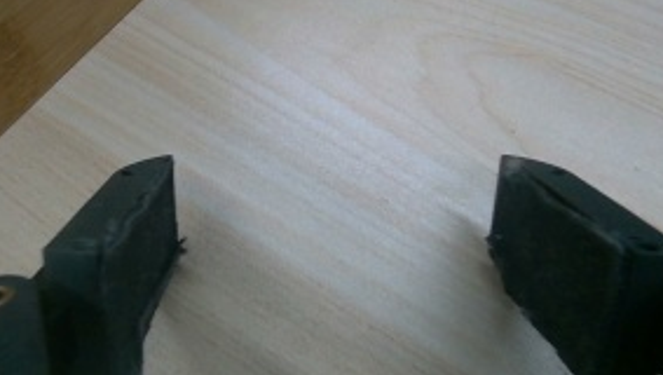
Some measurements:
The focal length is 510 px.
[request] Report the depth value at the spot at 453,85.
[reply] Maybe 0.128 m.
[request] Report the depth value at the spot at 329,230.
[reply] Maybe 0.110 m.
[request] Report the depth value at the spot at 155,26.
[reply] Maybe 0.131 m.
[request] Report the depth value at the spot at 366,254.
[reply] Maybe 0.109 m.
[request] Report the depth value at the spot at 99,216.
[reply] Maybe 0.069 m.
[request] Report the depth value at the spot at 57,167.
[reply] Maybe 0.112 m.
